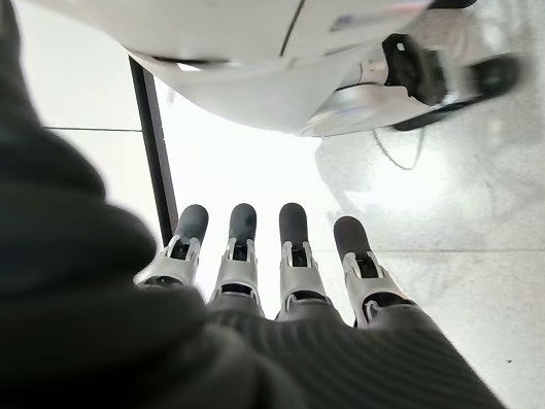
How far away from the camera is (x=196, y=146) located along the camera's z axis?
67.5 cm

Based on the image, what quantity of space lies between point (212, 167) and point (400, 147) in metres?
0.37

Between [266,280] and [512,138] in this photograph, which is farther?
[266,280]

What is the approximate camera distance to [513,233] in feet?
1.80

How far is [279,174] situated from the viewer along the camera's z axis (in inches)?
24.43

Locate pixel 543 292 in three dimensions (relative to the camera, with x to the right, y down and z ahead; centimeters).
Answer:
(44.6, 14.6, 55.3)

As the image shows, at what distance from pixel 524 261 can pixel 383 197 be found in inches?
9.67

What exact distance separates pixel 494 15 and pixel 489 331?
51.2cm

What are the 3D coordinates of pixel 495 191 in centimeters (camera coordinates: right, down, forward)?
(35.8, -2.1, 54.1)

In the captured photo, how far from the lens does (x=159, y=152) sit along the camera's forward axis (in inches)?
25.49

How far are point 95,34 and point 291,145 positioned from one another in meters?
0.40

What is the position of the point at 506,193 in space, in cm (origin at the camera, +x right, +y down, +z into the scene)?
(37.3, -1.8, 53.9)

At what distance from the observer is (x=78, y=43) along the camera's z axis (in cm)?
48.8

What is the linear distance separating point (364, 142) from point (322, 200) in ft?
0.41

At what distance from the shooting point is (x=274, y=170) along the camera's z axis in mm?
623

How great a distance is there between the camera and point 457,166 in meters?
0.54

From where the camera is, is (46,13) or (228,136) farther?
(228,136)

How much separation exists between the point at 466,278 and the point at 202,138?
56.9cm

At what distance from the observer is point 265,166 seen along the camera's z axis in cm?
62.9

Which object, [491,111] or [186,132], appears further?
[186,132]

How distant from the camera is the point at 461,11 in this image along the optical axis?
49.2cm
